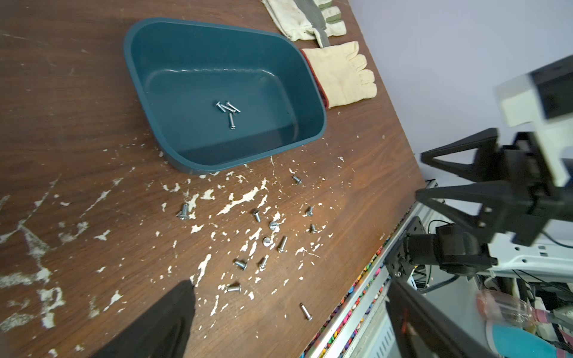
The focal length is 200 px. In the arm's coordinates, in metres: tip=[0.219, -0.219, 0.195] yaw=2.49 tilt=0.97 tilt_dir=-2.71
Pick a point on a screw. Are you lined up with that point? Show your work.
Screw: at (183, 214)
Going straight down, the gripper lands at: (202, 268)
Offset right in the picture ≈ -0.029 m
Offset up in the picture ≈ 0.057 m
Picture right, in the arm's axes = (cos(yaw), sin(yaw)) = (cos(2.49), sin(2.49)) = (-0.795, 0.606)
Picture up, in the arm's axes = (-sin(yaw), cos(yaw)) = (-0.606, -0.795)
Move = offset right × picture right + offset up × picture up = -0.029 × (-0.795, 0.606) + 0.057 × (-0.606, -0.795) = (-0.011, -0.063) m
New position = tip + move = (0.219, -0.219) + (-0.011, -0.063) = (0.208, -0.282) m
Distance to move = √((-0.011)² + (-0.063)²) = 0.064 m
Lined up (within 0.02 m)? 0.064 ≥ 0.02, so no
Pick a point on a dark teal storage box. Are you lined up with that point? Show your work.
Dark teal storage box: at (194, 63)
Going straight down, the gripper lands at: (202, 268)
Offset right in the picture ≈ -0.048 m
Offset up in the picture ≈ 0.248 m
Picture right, in the arm's axes = (cos(yaw), sin(yaw)) = (cos(2.49), sin(2.49)) = (-0.795, 0.606)
Picture up, in the arm's axes = (-sin(yaw), cos(yaw)) = (-0.606, -0.795)
Move = offset right × picture right + offset up × picture up = -0.048 × (-0.795, 0.606) + 0.248 × (-0.606, -0.795) = (-0.112, -0.226) m
New position = tip + move = (0.219, -0.219) + (-0.112, -0.226) = (0.107, -0.445) m
Distance to move = √((-0.112)² + (-0.226)²) = 0.252 m
Lined up (within 0.02 m)? 0.252 ≥ 0.02, so no
